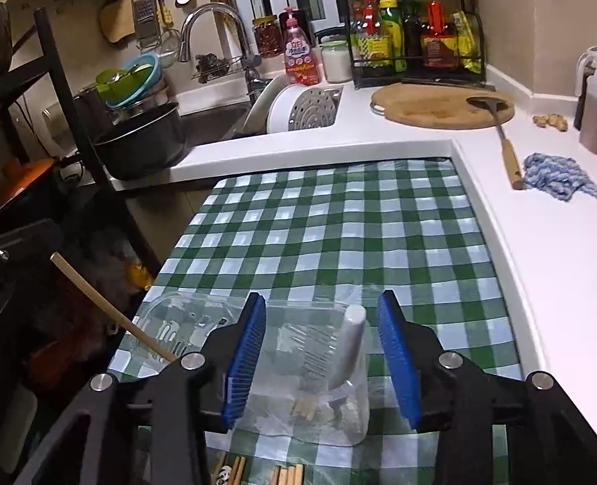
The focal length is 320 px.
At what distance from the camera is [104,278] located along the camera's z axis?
0.835m

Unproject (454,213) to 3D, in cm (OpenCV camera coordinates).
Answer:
(23.6, -4.1, 44.2)

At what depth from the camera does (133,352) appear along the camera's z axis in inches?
14.59

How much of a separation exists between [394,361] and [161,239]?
34.65 inches

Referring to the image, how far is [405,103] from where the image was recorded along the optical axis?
64.6 cm

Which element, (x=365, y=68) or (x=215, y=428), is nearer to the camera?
(x=215, y=428)

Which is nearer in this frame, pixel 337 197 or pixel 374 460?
pixel 374 460

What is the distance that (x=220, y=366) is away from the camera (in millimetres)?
81

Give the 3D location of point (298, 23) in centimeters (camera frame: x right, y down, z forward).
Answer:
(-1.1, -71.6, 87.2)

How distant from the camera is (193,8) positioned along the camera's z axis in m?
0.897

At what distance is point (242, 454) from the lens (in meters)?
0.254

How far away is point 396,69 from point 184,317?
0.885 meters

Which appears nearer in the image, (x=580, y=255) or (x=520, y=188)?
(x=580, y=255)

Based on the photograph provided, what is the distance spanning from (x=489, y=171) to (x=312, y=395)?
1.402 ft

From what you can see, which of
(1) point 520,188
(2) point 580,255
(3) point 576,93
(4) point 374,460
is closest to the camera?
(4) point 374,460

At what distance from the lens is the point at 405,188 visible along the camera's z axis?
51.6 cm

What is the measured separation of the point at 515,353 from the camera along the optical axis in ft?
0.853

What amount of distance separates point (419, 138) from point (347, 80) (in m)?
0.532

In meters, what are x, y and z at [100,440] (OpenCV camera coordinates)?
(-0.045, 0.045, 0.051)

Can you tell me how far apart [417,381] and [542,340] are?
0.234m

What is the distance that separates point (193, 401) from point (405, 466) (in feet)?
0.800

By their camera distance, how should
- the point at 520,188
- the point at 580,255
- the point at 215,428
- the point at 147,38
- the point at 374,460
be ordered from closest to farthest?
1. the point at 215,428
2. the point at 374,460
3. the point at 580,255
4. the point at 520,188
5. the point at 147,38

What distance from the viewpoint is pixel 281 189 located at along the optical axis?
59.3 cm
